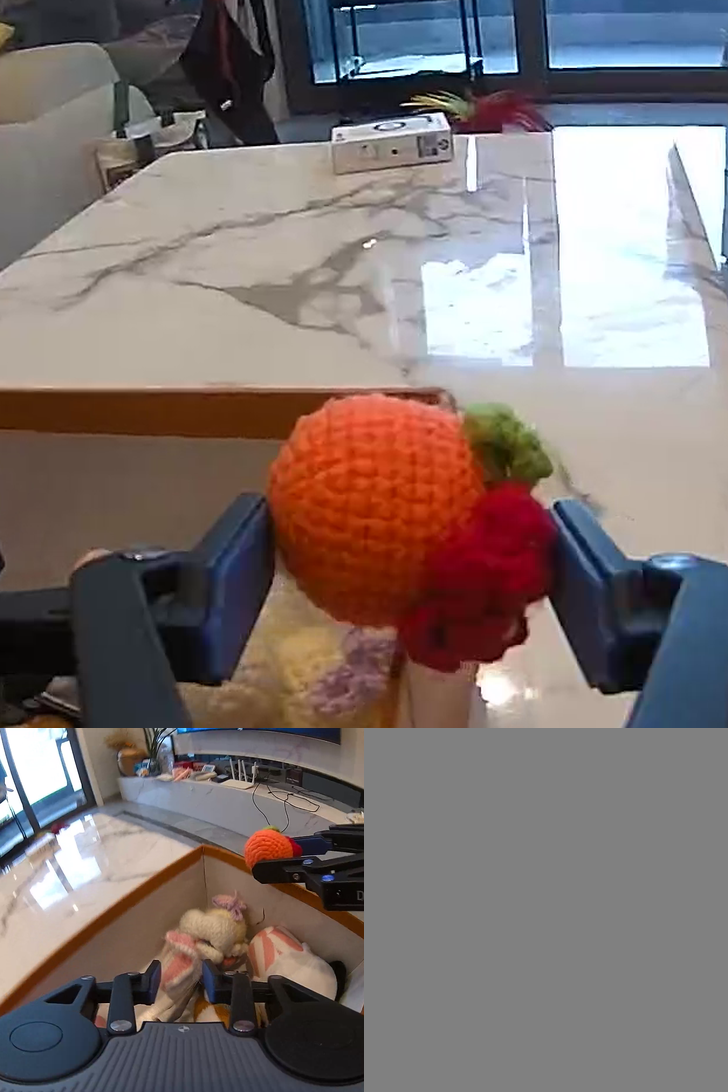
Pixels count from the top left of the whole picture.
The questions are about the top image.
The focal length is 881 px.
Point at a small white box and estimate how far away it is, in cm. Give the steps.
Location: (392, 140)
Edge pixels: (330, 151), (455, 136)
Size in the image = sqrt((455 - 330)**2 + (151 - 136)**2) = 126 px
Actual size ~ 12.0 cm
Distance from the camera = focal length * actual size / size in the image = 881 * 12.0 / 126 = 83.9 cm
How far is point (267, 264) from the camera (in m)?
0.649
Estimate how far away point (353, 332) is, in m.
0.536
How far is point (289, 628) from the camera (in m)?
0.223
